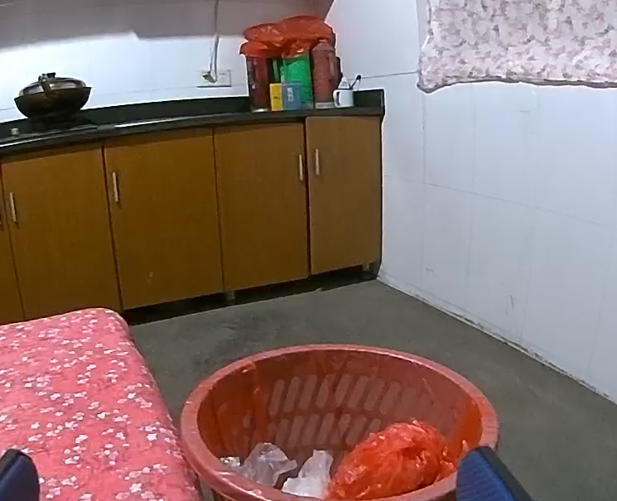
Of the spot at (480, 126) and the spot at (376, 78), which has the smaller depth? -> The spot at (480, 126).
Is the distance from the camera to the spot at (8, 259) smaller than the distance from the camera to the spot at (279, 130)? (Y/N) -> Y.
Please tell me the depth of the spot at (475, 179) as seen from the camera. In metres, please. -> About 1.71 m.
what is distance of the spot at (236, 209) to the camera
In metres, please. -> About 1.95 m.
In this picture, how far from the camera is the spot at (381, 273)? In metres, please. -> About 2.31 m.
